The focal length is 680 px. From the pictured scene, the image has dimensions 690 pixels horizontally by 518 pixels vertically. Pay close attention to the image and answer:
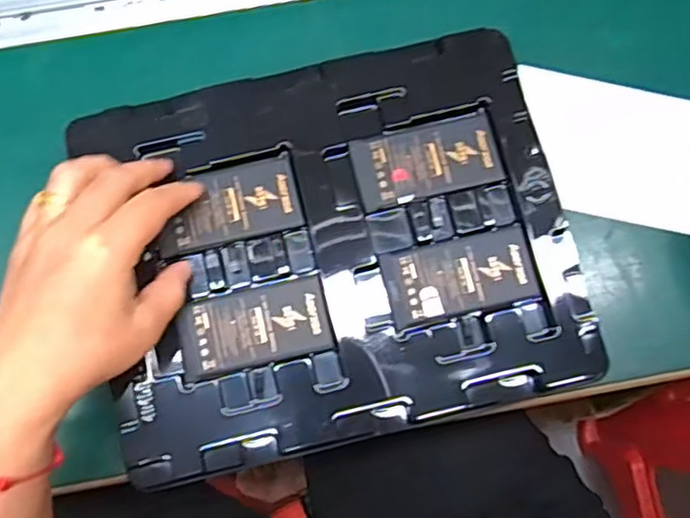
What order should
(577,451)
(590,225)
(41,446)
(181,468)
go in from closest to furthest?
1. (41,446)
2. (181,468)
3. (590,225)
4. (577,451)

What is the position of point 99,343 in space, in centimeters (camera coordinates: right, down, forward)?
(-11.7, 4.0, 31.6)

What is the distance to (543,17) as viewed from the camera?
63.1 centimetres

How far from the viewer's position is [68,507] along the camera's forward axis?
0.514 m

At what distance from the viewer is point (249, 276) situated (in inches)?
15.50

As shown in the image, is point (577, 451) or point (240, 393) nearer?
point (240, 393)

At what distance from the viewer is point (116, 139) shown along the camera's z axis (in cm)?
39.2

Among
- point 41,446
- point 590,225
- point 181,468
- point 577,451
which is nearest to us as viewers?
point 41,446

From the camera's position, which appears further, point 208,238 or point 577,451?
point 577,451

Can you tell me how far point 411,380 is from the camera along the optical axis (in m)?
0.382

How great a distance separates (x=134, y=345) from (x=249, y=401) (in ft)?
0.254

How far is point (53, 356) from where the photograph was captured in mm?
305

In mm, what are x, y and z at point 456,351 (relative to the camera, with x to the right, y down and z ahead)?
(63, 53, 393)

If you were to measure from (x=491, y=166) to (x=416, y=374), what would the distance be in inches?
5.23

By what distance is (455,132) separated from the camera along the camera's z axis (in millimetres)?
413

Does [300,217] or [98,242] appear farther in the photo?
[300,217]

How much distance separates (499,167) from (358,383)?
15.3 centimetres

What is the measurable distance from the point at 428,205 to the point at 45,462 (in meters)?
0.249

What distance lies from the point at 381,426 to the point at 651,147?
0.276 meters

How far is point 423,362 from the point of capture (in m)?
0.385

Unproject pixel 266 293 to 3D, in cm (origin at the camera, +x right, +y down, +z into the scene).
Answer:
(-4.6, 2.0, 38.8)

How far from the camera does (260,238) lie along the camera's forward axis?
0.397 meters

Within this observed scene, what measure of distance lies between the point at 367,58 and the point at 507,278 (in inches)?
6.18
